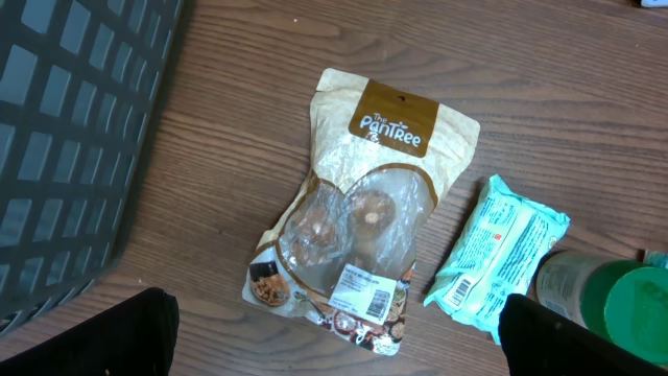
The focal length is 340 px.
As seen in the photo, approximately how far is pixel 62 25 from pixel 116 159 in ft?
0.34

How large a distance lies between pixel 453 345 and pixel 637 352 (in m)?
0.13

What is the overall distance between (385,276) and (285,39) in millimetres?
238

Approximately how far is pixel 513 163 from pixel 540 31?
13.1 cm

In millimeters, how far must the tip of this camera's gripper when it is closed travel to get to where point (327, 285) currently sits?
190

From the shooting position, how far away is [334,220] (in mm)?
282

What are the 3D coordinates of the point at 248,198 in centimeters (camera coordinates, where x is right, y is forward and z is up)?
(-8.1, 31.7, -0.9)

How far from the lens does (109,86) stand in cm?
21.7

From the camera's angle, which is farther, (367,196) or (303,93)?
(303,93)

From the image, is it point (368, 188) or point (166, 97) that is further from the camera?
point (166, 97)

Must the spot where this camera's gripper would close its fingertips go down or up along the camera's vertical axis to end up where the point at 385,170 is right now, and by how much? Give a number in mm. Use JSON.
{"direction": "up", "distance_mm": 49}

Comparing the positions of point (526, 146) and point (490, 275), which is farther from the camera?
point (526, 146)

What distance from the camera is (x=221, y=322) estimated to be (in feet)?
1.03

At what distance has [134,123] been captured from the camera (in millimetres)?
260

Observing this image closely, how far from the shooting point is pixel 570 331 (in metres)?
0.07

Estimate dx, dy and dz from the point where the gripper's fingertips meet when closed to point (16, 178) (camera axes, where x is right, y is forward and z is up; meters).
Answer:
(-0.158, 0.071, 0.039)

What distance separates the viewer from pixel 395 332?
0.29 meters

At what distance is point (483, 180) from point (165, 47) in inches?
11.83

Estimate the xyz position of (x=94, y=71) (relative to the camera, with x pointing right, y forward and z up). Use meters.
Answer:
(-0.144, 0.200, 0.070)

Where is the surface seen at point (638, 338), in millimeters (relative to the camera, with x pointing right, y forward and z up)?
(201, 223, -100)

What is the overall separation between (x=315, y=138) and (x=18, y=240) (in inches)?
8.05

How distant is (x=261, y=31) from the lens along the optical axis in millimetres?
326

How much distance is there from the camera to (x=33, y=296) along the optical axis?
20.2 centimetres

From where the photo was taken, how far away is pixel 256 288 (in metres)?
0.28

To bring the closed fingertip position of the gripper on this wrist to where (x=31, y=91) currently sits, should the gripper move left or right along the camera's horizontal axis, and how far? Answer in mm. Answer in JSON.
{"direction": "left", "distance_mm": 146}
